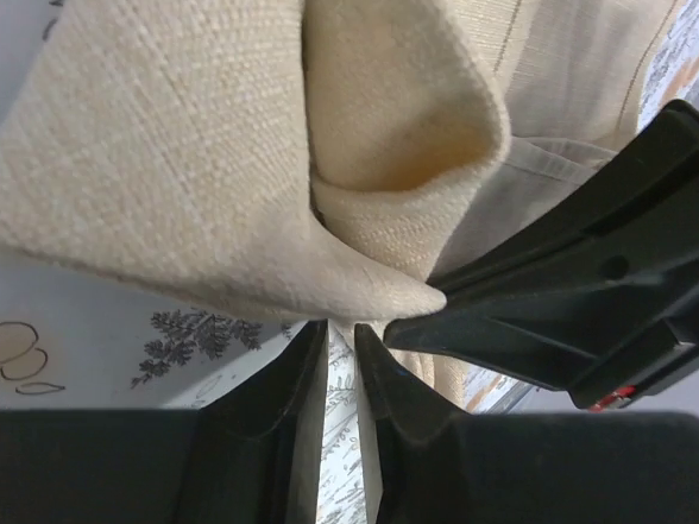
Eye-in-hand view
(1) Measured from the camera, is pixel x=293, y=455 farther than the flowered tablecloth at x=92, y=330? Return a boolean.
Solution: False
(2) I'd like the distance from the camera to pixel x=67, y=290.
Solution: It's 9.0 centimeters away.
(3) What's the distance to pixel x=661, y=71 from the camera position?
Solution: Looks like 30.8 centimeters.
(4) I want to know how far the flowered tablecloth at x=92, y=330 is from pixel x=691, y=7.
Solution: Straight line: 36.1 centimeters.
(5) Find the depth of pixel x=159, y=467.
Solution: It's roughly 3.0 centimeters from the lens.
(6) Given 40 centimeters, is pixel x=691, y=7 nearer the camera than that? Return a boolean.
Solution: True
